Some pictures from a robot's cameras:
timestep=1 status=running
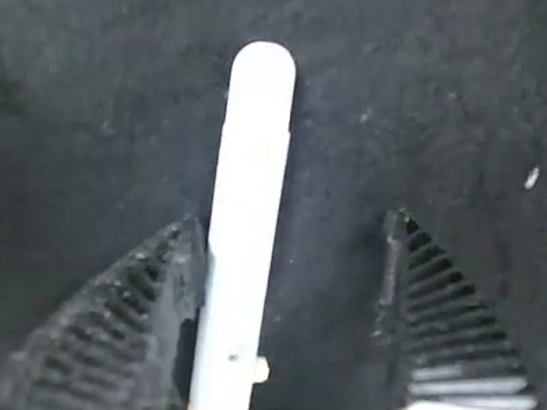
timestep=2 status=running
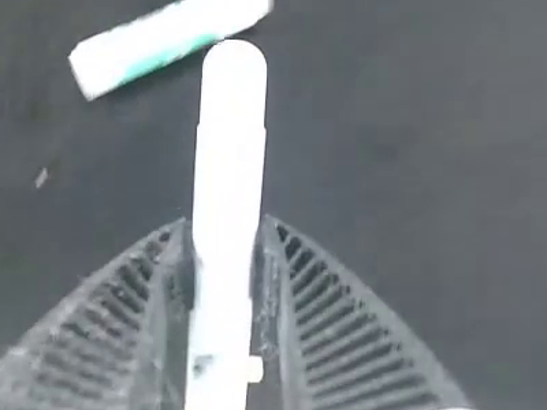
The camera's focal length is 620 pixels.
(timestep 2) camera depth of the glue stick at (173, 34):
265 millimetres.
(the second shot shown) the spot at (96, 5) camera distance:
263 millimetres.
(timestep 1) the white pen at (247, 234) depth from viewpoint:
118 millimetres.
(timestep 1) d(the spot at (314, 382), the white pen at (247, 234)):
40 millimetres.
